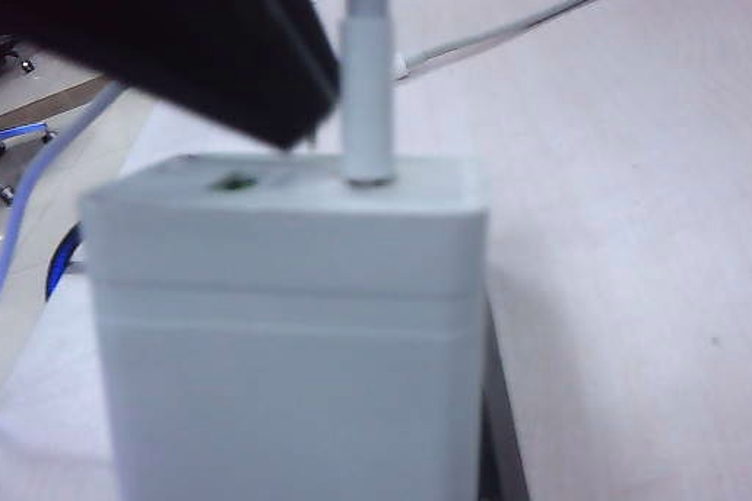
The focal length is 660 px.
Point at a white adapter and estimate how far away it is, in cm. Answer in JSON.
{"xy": [292, 320], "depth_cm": 7.1}
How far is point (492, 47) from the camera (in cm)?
31.5
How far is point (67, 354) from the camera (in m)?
0.26
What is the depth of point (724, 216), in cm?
18.7
